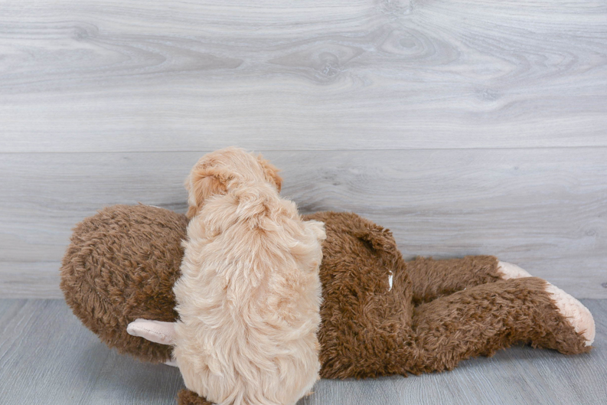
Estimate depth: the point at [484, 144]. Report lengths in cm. 86.0cm.
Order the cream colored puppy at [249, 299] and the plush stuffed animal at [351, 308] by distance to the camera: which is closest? The cream colored puppy.
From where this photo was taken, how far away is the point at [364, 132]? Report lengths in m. 0.859m.
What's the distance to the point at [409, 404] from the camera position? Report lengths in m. 0.730m.
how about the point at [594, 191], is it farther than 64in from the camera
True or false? False.
